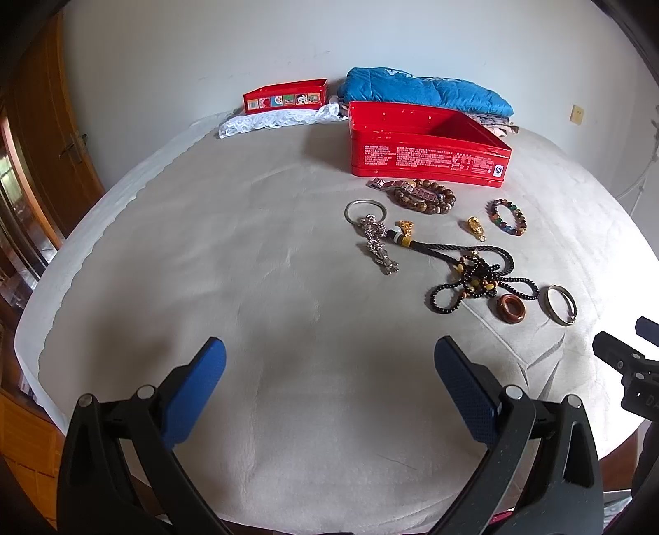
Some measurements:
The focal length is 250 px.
[INFO] camera depth of the spot at (242, 259): 23.7 cm
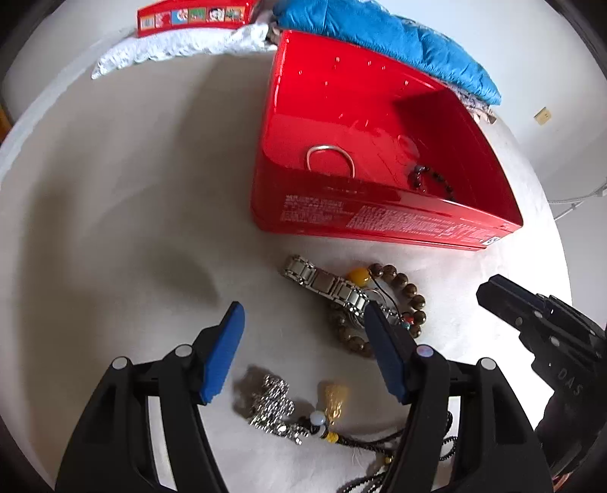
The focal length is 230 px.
[INFO] camera depth of the spot at (489, 308): 11.3 cm
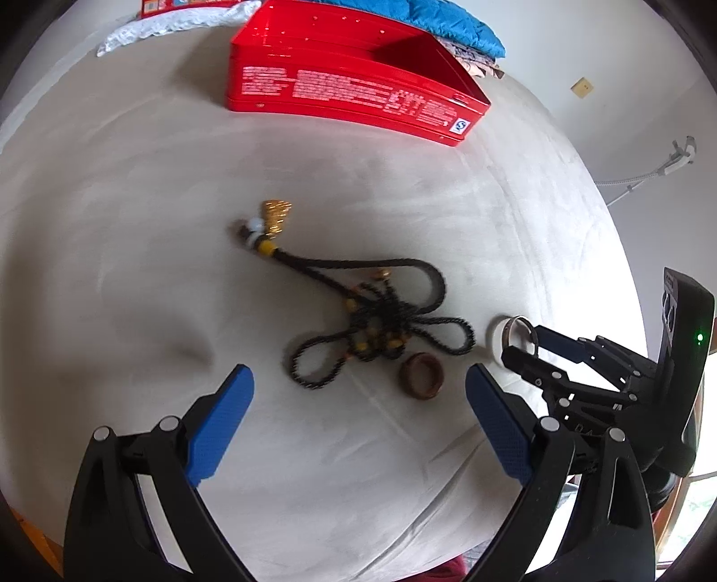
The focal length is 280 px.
[INFO] camera depth of the spot at (516, 363): 16.8 cm
